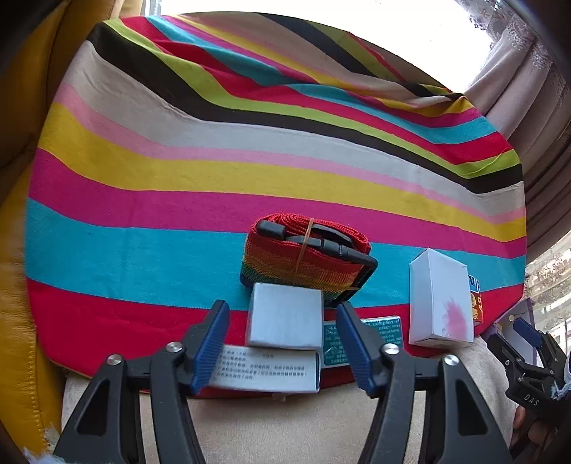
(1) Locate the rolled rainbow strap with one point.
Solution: [307, 257]
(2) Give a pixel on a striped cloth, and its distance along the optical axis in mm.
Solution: [214, 171], 200 millimetres
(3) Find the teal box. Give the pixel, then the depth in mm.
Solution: [389, 331], 131 millimetres
